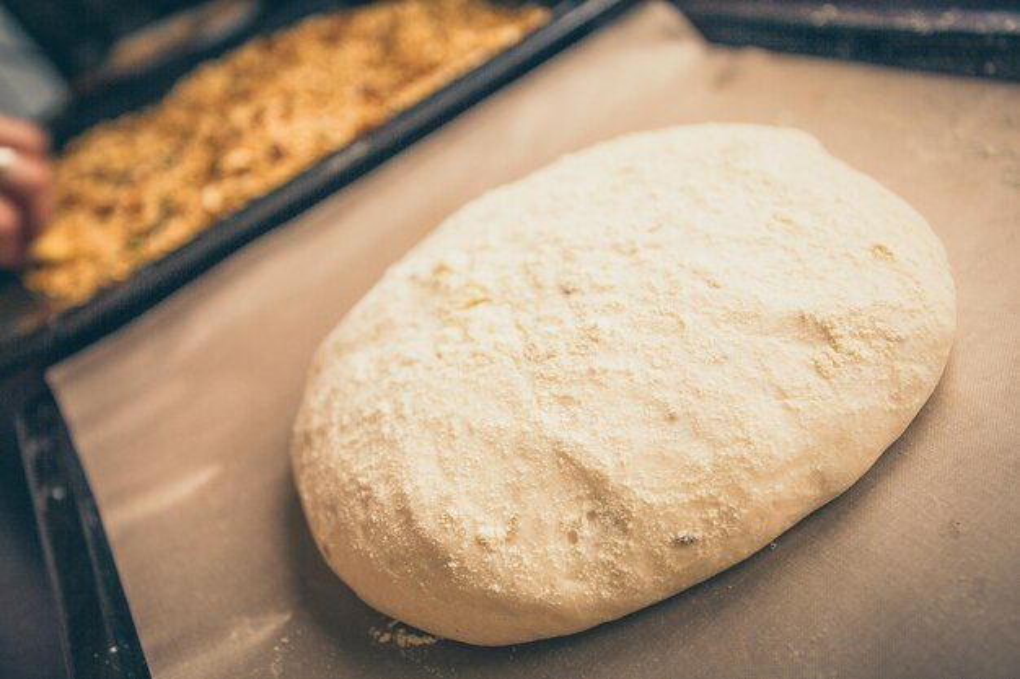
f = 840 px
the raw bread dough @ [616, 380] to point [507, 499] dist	6 centimetres.
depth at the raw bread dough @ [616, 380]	32 centimetres.
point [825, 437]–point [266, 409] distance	28 centimetres.
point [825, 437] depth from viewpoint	31 centimetres.
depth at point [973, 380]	34 centimetres.
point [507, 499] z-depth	32 centimetres.
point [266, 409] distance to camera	45 centimetres.
